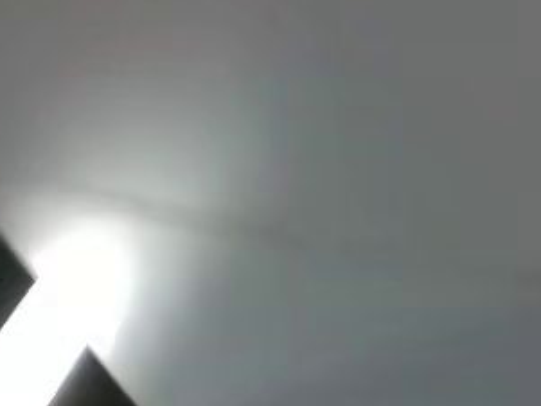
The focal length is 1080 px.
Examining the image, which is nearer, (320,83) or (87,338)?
(320,83)

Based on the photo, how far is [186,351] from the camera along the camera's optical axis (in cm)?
101.5

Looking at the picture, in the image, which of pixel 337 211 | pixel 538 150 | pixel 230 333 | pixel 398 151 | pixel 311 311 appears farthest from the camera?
pixel 230 333

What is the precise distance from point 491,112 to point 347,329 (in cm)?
30.0

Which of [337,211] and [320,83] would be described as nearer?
[320,83]

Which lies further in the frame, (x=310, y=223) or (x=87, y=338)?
(x=87, y=338)

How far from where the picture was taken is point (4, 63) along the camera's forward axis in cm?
78.9

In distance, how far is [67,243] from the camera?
97.0 cm

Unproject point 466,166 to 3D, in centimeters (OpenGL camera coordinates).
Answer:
(10.8, 2.0, -59.9)

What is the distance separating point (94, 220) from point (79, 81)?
0.597 ft

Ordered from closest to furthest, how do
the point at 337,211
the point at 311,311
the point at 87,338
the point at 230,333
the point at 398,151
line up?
the point at 398,151
the point at 337,211
the point at 311,311
the point at 230,333
the point at 87,338

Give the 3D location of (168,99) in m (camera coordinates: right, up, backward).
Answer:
(-0.066, 0.066, -0.712)

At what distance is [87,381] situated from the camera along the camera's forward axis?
140.89 inches

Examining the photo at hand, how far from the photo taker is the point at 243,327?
0.911 metres

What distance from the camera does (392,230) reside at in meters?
0.684

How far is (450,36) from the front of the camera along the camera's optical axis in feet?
1.758

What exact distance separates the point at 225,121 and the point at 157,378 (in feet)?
1.587

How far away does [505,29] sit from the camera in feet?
1.680

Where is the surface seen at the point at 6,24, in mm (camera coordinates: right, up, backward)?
(-176, 119, -748)

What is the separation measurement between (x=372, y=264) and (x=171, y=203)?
0.171m

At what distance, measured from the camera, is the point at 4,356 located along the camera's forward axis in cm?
315.8

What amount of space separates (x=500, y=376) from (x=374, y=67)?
0.273 m

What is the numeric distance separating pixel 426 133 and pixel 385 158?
43 millimetres
